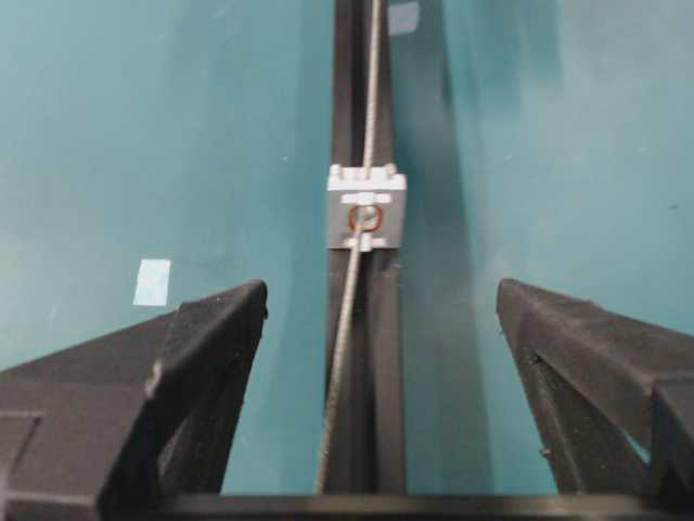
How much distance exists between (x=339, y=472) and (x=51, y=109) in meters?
0.19

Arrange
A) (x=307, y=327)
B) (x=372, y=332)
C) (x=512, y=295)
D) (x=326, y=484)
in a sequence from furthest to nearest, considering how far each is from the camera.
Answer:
(x=307, y=327) > (x=372, y=332) > (x=326, y=484) > (x=512, y=295)

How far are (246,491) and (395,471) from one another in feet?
0.18

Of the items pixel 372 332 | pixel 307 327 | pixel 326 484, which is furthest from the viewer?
pixel 307 327

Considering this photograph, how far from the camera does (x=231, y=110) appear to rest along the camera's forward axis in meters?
0.27

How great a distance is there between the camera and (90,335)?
22.4 cm

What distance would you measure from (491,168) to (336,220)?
9.7cm

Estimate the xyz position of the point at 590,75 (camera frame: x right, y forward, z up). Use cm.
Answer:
(10.0, 28.4, 7.9)

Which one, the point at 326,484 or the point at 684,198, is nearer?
the point at 326,484

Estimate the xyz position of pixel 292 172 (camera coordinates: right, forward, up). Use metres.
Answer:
(-0.018, 0.258, 0.036)

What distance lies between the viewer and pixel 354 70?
0.24m

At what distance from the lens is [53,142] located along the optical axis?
26.6 cm

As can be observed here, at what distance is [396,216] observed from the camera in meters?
0.18

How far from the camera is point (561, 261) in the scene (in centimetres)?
23.8

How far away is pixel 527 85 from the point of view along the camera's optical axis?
281 mm

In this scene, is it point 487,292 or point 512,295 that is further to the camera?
point 487,292

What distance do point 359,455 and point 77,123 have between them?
17.8 centimetres

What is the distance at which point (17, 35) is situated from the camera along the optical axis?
29.7 cm

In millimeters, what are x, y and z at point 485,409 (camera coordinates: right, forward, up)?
(43, 211, -42)

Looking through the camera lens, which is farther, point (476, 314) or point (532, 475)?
point (476, 314)

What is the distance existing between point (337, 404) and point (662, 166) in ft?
0.53

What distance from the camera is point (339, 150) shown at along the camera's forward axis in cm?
21.4

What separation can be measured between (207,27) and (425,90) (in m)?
0.10
